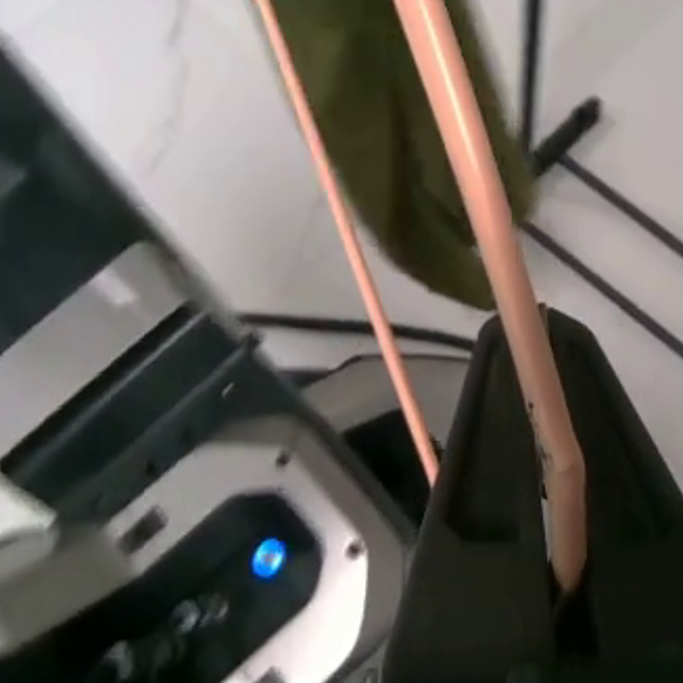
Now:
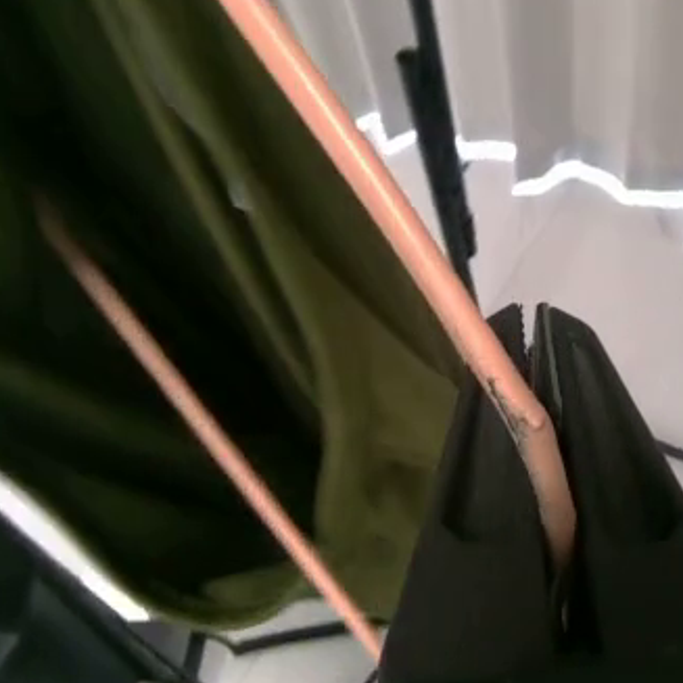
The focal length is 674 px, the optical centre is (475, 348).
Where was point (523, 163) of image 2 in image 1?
out of view
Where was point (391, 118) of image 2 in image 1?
out of view
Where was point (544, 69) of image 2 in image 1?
out of view
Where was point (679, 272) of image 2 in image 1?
out of view
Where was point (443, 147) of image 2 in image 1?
out of view
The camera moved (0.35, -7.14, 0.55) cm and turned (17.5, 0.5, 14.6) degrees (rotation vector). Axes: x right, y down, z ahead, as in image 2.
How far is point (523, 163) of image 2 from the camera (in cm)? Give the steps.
In image 1: out of view, so can't triangulate
Depth by eye ≈ 153.2 cm
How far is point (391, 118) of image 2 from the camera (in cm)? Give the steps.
In image 1: out of view, so can't triangulate
Depth by eye ≈ 164.5 cm
